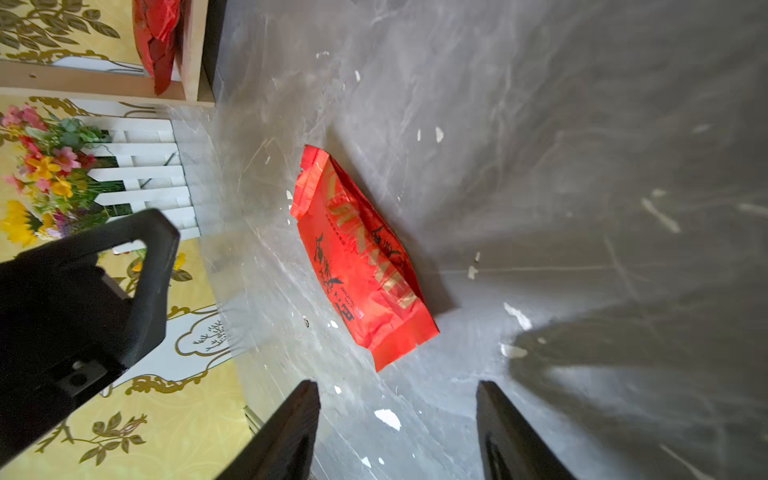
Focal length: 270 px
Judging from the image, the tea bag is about 10.3cm long.
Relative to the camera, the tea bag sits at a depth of 12.8cm.
